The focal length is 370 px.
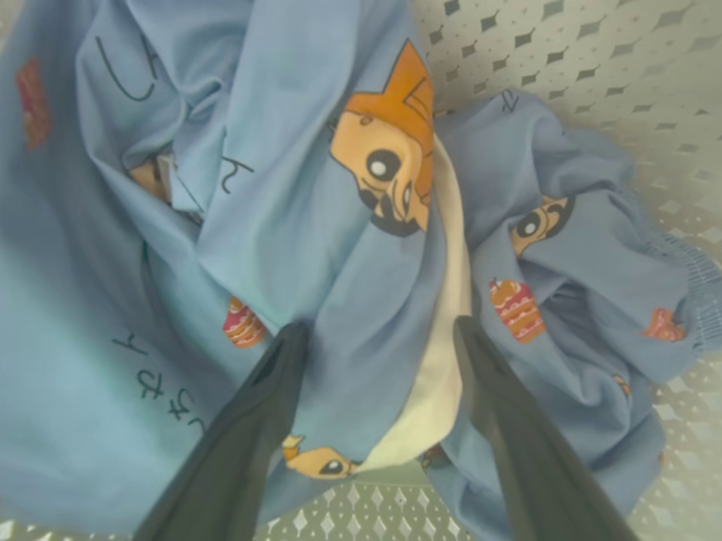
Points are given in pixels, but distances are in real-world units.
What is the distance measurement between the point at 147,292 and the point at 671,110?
0.158 meters

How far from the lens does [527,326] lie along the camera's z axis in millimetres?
92

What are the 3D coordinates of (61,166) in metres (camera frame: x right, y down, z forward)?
(-0.078, -0.027, 0.100)

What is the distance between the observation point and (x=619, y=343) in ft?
0.305

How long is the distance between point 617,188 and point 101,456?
0.159 meters

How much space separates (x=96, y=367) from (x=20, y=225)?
0.039 m

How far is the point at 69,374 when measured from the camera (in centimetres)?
9.5

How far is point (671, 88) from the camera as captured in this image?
0.286 ft

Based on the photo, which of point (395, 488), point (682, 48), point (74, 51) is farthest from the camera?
point (395, 488)

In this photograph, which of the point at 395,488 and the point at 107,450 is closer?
the point at 107,450

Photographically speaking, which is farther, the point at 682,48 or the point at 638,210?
the point at 638,210

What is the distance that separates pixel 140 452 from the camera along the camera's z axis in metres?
0.106

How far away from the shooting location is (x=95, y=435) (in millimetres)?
100

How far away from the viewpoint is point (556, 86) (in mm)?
101

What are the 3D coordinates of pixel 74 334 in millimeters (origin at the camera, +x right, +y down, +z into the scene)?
(-71, 16, 97)

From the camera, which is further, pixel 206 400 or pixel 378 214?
pixel 206 400

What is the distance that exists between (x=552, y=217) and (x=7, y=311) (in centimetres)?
13.4

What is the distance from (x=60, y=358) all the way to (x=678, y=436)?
18.5 cm

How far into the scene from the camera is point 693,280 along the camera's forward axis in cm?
9.5

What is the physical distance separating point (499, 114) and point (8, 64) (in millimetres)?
127

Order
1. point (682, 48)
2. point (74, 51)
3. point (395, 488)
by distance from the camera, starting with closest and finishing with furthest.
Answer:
point (682, 48)
point (74, 51)
point (395, 488)

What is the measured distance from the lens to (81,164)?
0.103 metres

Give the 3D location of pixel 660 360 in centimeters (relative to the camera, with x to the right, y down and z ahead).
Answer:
(7.9, 2.4, 9.2)
